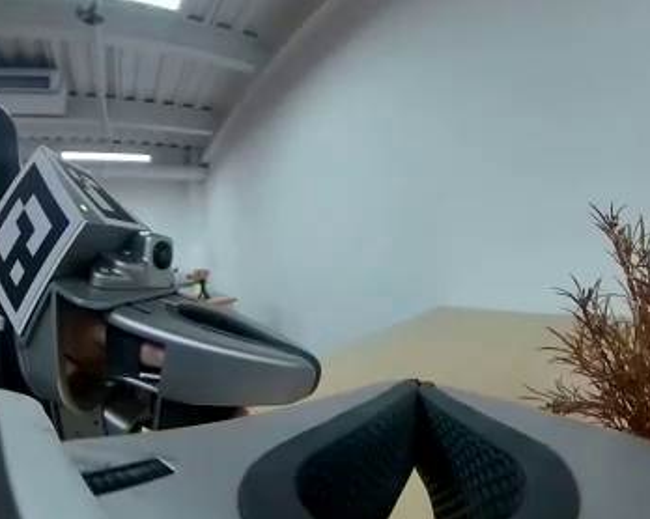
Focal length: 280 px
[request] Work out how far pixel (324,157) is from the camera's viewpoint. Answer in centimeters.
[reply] I'd say 162.2cm.
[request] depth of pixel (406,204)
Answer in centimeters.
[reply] 114.5cm, roughly.
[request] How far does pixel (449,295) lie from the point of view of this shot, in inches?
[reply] 39.8in from the camera.
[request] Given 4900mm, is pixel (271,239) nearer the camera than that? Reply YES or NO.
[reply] YES
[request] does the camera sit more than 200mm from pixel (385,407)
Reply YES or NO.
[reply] NO
